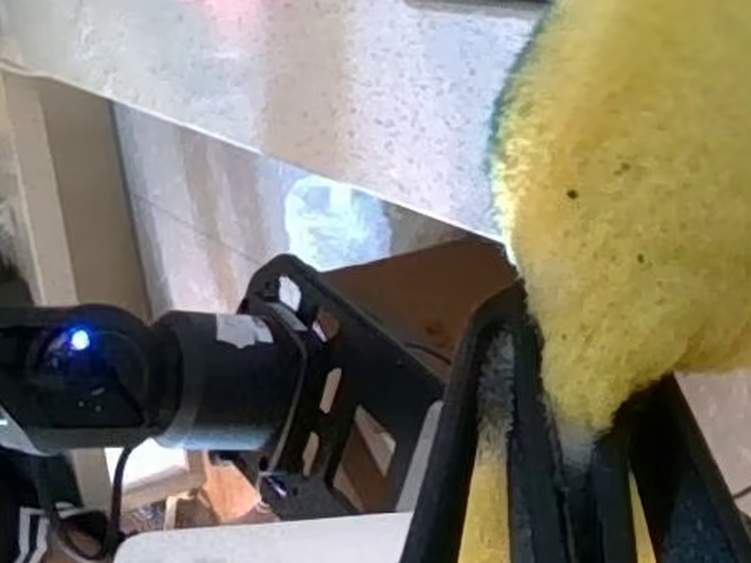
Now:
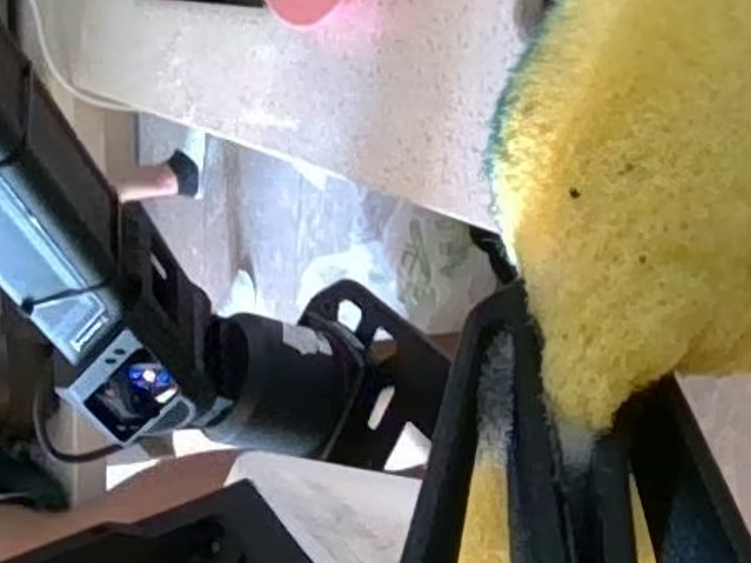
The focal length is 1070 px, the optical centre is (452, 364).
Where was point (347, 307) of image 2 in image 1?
[285, 284]
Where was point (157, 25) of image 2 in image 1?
out of view
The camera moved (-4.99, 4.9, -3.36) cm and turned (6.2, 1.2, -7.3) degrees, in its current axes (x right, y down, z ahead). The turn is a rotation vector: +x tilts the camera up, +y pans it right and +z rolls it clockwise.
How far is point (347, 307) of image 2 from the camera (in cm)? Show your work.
In image 1: (285, 284)
Lens distortion: small
Corrected for the turn = (285, 284) rotated by (-6.2, -1.2, 7.3) degrees = (267, 378)
Disparity in x = 267 - 347 = -80 px
Pixels from centre = 267 - 452 = -185 px
Depth = (focal length * move right - pixels from centre * move ahead) / disparity = (1070 * (-4.99) - (-185) * (-3.36)) / (-80) = (-5339.3 - 621.6) / (-80) = -5960.9 / (-80) = 74.5 cm
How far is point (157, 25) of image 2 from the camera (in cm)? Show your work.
In image 1: out of view, so can't triangulate
Depth ≈ 97.4 cm
